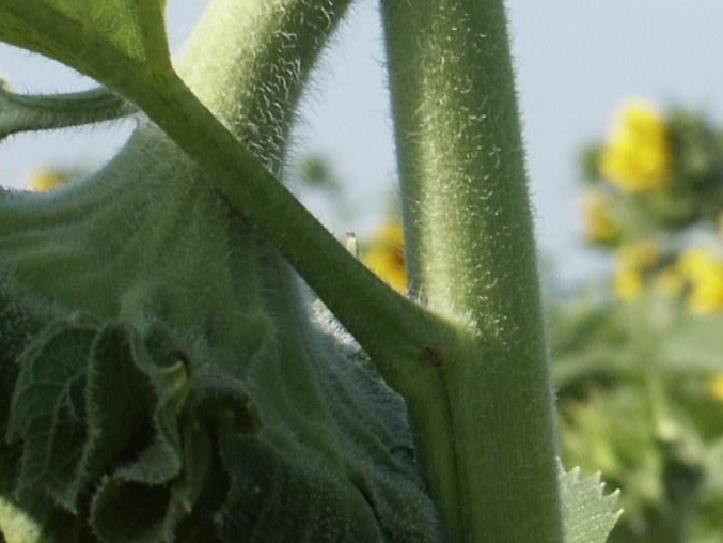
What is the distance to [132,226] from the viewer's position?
838 millimetres

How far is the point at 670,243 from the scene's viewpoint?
716 centimetres

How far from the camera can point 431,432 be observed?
2.84 ft

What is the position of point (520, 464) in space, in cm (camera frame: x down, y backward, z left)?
(9, -86, -7)

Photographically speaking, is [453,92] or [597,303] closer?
[453,92]

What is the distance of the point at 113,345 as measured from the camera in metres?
0.76

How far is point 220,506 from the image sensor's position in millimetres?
761

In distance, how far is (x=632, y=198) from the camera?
719cm

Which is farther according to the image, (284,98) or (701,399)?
(701,399)

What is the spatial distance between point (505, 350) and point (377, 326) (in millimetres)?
62

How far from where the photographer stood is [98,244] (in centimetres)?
83

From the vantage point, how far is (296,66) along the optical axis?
3.01 ft

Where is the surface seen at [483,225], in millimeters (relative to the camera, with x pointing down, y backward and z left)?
(-22, -880, -58)

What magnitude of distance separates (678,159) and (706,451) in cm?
393

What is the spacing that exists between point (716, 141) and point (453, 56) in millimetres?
6267

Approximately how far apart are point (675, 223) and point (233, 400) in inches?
255

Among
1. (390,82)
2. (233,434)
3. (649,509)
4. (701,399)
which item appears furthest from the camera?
(701,399)

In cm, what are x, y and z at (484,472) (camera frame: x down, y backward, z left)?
(9, -86, -6)

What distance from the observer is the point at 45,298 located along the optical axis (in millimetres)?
796

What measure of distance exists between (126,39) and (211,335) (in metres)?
0.14

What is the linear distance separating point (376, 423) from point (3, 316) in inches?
7.4

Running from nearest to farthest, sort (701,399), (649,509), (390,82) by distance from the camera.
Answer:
(390,82)
(649,509)
(701,399)

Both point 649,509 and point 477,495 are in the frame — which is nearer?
point 477,495
